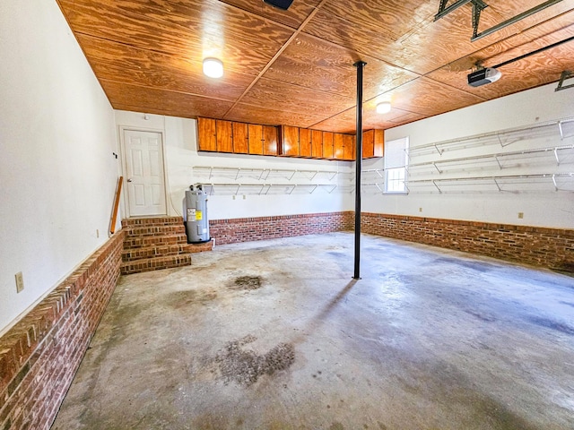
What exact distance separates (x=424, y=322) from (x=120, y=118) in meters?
6.61

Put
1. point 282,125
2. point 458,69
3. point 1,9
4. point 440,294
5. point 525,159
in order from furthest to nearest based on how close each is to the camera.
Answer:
point 282,125 > point 525,159 > point 458,69 > point 440,294 > point 1,9

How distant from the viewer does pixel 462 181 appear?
536 centimetres

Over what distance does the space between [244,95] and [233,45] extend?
1591 mm

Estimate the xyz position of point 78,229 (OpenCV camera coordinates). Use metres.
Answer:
(-2.11, 0.15, 2.40)

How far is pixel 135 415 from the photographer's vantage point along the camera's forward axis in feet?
4.73

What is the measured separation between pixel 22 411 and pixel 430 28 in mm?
4504

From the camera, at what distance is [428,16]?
2520mm

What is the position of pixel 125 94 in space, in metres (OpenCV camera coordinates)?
(-3.01, -2.24, 4.41)

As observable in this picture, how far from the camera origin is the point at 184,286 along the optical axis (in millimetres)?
3484

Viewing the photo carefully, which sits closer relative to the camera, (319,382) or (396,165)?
(319,382)

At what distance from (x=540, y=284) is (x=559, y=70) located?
10.9 feet

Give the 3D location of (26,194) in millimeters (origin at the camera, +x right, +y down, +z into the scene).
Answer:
(-1626, -126, 1480)

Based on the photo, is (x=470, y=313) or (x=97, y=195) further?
(x=97, y=195)

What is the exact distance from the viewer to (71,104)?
2.44 m

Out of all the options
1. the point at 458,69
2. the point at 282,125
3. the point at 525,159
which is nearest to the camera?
the point at 458,69

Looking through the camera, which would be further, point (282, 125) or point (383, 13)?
point (282, 125)

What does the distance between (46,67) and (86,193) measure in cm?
133

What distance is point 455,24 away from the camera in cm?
264

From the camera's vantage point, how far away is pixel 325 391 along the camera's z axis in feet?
5.22

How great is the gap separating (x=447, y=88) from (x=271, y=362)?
522 cm

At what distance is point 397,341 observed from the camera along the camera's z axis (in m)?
2.12

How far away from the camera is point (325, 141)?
750 cm
